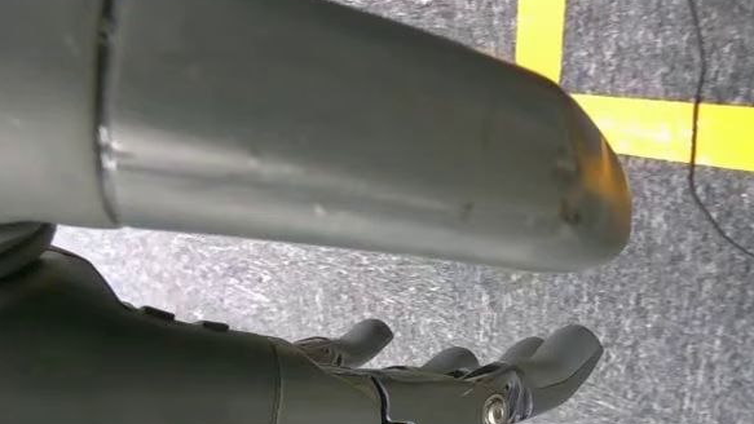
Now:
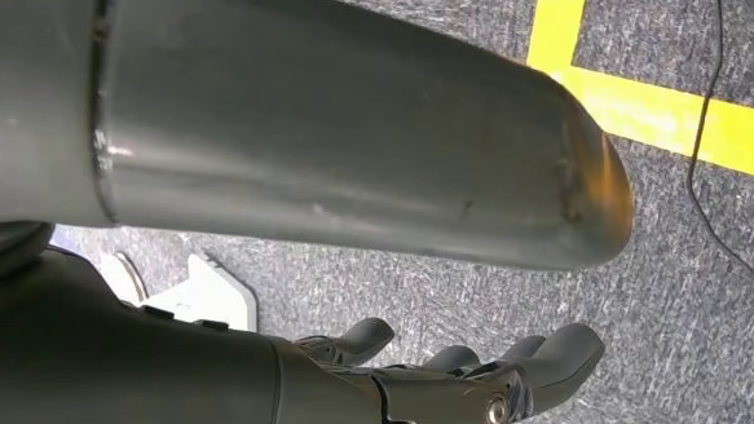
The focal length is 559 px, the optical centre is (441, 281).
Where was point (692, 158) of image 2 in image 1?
[691, 163]
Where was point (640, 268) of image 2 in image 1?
[657, 281]
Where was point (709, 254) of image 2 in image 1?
[724, 256]
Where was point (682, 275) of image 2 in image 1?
[700, 283]
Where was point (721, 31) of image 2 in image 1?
[699, 38]
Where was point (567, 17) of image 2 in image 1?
[547, 47]
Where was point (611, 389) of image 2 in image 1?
[645, 411]
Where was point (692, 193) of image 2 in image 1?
[697, 198]
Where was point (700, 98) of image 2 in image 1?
[690, 105]
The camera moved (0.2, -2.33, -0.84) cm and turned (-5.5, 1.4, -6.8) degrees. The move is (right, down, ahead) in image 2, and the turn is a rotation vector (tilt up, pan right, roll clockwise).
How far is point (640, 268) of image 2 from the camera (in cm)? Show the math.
Same point in image 1: (657, 281)
Lens distortion: small
Corrected for the turn = (657, 281) rotated by (5.5, -1.4, 6.8) degrees = (644, 252)
Shift in y = 252 - 268 = -16 px
Pixels from centre = 252 - 281 = -29 px
Depth = (focal length · move down - pixels from centre · move ahead) / shift = (559 · (-2.33) - (-29) · (-0.84)) / (-16) = (-1302.47 - 24.36) / (-16) = -1326.83 / (-16) = 82.9 cm
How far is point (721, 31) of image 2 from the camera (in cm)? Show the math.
Same point in image 1: (699, 38)
Lens distortion: small
Corrected for the turn = (699, 38) rotated by (5.5, -1.4, 6.8) degrees = (725, 8)
Shift in y = 8 - 31 = -23 px
Pixels from centre = 8 - 281 = -273 px
Depth = (focal length · move down - pixels from centre · move ahead) / shift = (559 · (-2.33) - (-273) · (-0.84)) / (-23) = (-1302.47 - 229.32) / (-23) = -1531.79 / (-23) = 66.6 cm
